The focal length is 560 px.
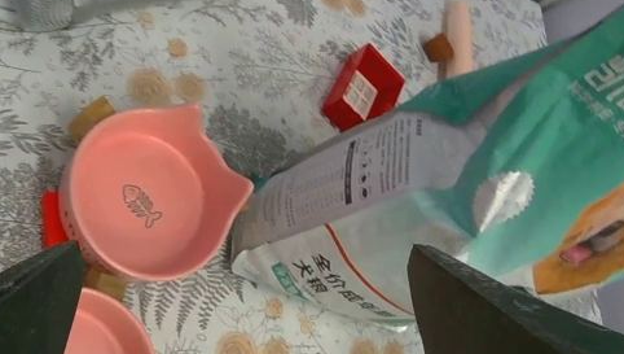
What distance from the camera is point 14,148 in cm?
38.5

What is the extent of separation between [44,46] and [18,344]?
37.9 centimetres

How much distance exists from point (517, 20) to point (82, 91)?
30.11 inches

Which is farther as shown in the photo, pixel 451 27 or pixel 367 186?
pixel 451 27

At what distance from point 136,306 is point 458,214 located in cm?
24.5

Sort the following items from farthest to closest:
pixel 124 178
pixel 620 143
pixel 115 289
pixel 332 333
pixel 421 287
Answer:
pixel 332 333 → pixel 124 178 → pixel 115 289 → pixel 620 143 → pixel 421 287

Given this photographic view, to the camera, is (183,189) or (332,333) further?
(332,333)

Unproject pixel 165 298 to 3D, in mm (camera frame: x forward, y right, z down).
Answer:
(431, -117, 97)

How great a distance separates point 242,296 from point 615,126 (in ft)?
1.000

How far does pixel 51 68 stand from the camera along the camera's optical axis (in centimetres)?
42.0

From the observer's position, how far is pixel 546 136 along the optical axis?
0.315 meters

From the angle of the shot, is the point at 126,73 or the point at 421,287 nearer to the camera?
the point at 421,287

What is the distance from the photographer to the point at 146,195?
41.7 cm

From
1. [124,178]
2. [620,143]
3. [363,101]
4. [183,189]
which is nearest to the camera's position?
[620,143]

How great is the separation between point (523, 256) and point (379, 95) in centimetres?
33.8

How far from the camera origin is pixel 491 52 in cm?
87.5

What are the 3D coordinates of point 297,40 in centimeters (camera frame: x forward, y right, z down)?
(60.9, -1.8, -14.8)

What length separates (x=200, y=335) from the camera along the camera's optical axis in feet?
1.450

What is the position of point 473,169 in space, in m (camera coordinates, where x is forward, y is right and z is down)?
(0.335, 0.092, -0.004)

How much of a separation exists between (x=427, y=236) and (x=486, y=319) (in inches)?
9.98

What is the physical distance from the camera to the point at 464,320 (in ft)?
0.375

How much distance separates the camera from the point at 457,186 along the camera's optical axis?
344 millimetres

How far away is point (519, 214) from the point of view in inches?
13.45
